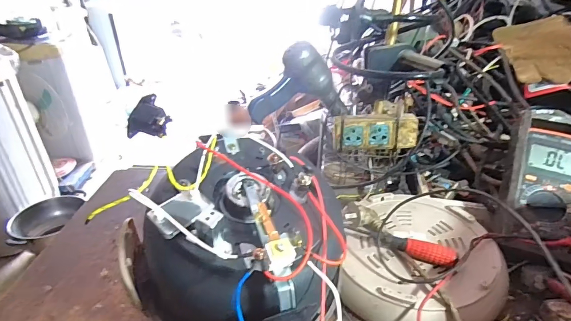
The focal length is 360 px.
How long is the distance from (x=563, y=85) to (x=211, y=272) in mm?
683

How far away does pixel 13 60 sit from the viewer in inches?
63.06

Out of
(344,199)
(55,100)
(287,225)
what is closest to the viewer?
(287,225)

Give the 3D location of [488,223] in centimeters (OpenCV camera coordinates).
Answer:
(28.8, 9.0, 51.9)

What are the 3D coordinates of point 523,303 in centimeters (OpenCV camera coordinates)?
(29.1, 17.5, 44.5)

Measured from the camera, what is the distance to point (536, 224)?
1.603ft

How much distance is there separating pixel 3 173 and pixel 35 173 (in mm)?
203

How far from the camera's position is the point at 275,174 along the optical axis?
1.146 ft

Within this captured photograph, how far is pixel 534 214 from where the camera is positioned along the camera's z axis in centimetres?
49.1

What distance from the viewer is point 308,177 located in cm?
32.0

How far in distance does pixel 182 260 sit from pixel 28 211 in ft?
5.268

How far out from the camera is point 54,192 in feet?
5.799

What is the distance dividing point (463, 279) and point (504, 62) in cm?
49.0

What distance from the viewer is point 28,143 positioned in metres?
1.609

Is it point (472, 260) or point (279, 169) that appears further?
point (472, 260)

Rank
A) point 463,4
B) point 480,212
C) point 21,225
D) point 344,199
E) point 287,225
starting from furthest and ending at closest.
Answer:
1. point 21,225
2. point 463,4
3. point 344,199
4. point 480,212
5. point 287,225

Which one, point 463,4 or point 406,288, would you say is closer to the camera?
point 406,288

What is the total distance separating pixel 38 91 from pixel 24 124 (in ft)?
0.865

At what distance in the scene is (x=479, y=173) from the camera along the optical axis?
588 mm

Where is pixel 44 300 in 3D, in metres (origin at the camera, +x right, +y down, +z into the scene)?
(-0.289, 0.168, 0.413)

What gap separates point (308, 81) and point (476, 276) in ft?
1.212

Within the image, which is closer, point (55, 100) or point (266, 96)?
point (266, 96)

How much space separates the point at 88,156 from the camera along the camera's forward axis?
2.169 m
